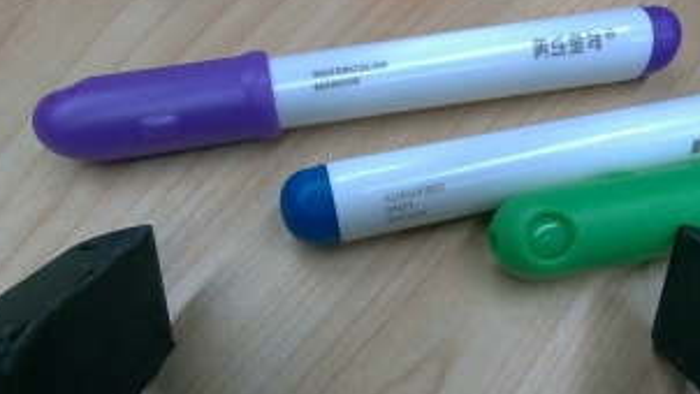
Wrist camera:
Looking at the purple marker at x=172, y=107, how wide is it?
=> 0.014 meters.
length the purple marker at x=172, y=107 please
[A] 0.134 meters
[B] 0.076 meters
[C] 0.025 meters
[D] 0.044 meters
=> A
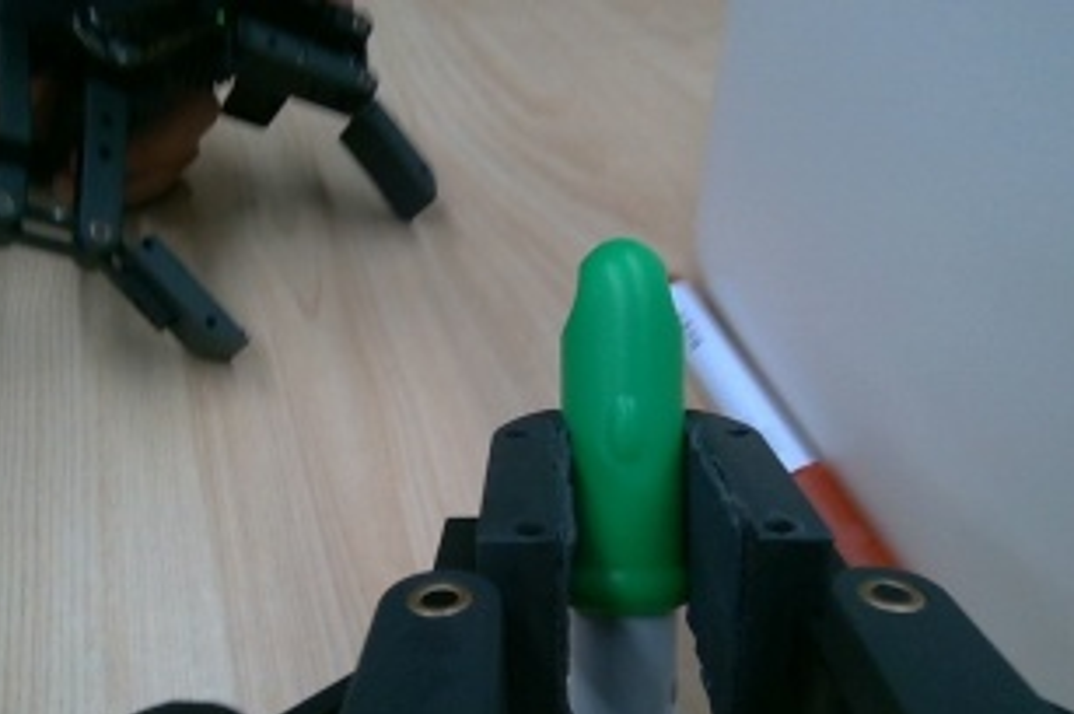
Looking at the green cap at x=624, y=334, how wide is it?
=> 0.014 meters.
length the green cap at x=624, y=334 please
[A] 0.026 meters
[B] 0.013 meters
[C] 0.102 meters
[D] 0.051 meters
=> D
